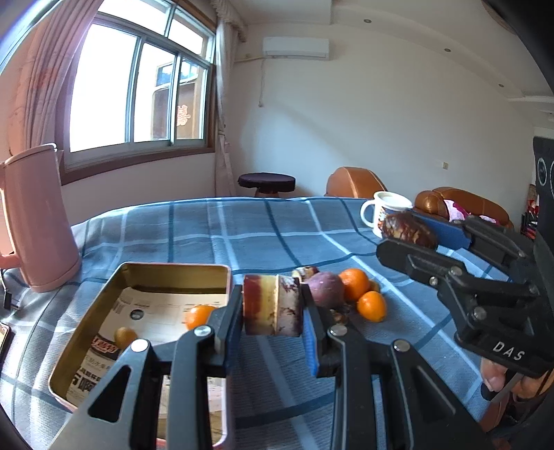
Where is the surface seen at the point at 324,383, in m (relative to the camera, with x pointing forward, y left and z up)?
(0.152, -0.048, -0.131)

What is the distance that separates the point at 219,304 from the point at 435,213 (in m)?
2.521

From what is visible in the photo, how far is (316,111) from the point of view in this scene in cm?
211.5

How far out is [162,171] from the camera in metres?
1.439

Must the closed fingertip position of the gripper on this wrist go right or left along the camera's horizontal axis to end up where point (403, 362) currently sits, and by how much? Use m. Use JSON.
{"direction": "right", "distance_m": 0.046}

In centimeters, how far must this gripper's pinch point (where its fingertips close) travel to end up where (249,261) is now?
20.2

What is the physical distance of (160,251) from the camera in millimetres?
332

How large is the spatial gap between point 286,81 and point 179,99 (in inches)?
49.73

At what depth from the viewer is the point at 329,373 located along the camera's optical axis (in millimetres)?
64

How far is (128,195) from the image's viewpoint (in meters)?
1.125

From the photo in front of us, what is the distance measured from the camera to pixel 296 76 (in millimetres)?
1960

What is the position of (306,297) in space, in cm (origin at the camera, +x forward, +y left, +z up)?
(10.0, -1.8, -3.0)

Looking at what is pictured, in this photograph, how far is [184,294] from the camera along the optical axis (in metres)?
0.250

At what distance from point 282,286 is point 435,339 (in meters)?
0.237

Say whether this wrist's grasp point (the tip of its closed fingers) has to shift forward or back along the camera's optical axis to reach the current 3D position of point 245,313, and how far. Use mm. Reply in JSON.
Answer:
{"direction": "back", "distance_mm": 36}

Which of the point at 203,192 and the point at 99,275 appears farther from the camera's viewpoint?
the point at 203,192

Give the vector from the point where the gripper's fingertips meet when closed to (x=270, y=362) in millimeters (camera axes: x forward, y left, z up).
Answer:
(42, 0, -82)

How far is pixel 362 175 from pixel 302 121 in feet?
4.125

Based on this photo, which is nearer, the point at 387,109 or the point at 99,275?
the point at 99,275

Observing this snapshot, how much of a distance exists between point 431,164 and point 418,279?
293.4 centimetres

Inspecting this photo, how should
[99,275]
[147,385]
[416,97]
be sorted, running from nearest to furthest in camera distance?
[147,385]
[99,275]
[416,97]

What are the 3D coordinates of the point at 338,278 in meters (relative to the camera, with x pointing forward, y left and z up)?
(0.235, -0.079, -0.049)

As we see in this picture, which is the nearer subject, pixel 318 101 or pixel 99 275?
pixel 99 275

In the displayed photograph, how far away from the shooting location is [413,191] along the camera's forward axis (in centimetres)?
222.4

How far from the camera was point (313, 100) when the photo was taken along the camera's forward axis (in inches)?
81.07

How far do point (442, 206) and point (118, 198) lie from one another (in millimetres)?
2983

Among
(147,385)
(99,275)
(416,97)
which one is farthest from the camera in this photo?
(416,97)
